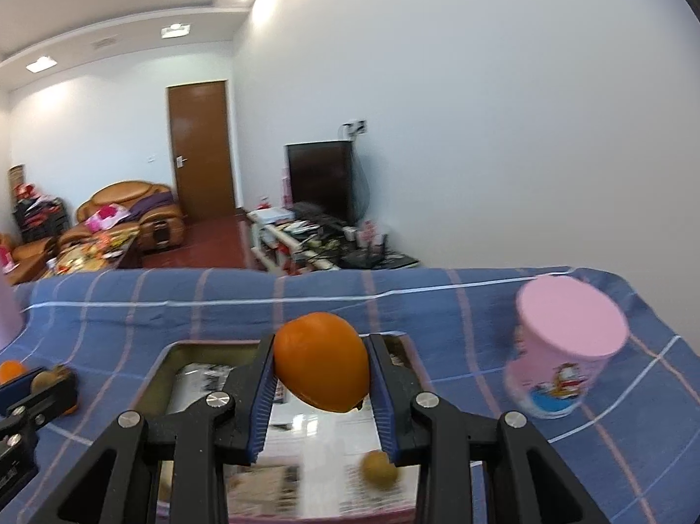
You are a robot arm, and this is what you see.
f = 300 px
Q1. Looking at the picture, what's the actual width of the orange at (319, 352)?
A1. 3.4 cm.

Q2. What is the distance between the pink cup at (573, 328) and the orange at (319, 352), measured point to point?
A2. 18.9 cm.

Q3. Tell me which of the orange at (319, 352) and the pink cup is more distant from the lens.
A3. The pink cup.

